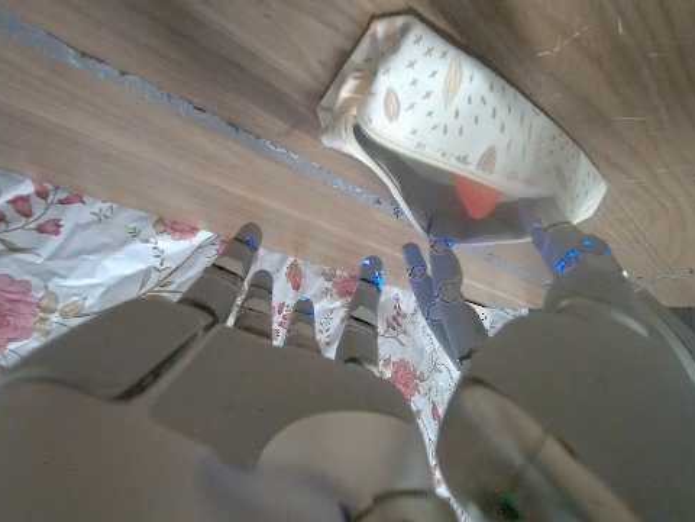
the depth at pixel (448, 305) (inches)? Approximately 8.0 inches.
Distance between pixel (532, 177) and pixel (96, 234) please
Answer in inches. 17.7 inches or so.
How far does the camera sit from pixel (97, 50) (inches)? Somewhere near 6.7 inches.
need distance pixel (190, 186) to pixel (448, 305)
Answer in inches. ~10.4 inches
